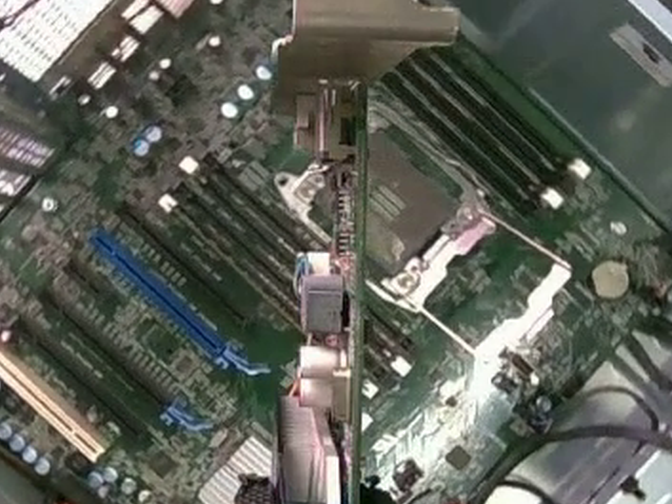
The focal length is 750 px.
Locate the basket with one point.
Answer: basket not found
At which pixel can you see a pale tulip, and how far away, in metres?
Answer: no pale tulip in this image
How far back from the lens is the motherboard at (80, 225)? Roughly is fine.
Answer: approx. 0.39 m
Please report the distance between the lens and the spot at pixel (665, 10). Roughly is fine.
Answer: approx. 0.26 m
